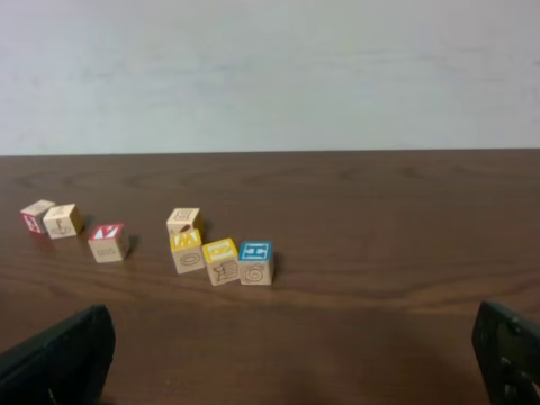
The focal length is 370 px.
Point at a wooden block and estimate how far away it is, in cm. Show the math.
Pixel: (62, 221)
Opposite edges: (60, 206), (65, 236)
Size in the image = sqrt((65 - 60)^2 + (236 - 206)^2) = 30 px
True size ≈ 3.6 cm
Depth = focal length * true size / size in the image = 370 * 3.6 / 30 = 44.4 cm
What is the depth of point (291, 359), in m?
0.28
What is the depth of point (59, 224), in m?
0.43
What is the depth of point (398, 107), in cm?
55.3
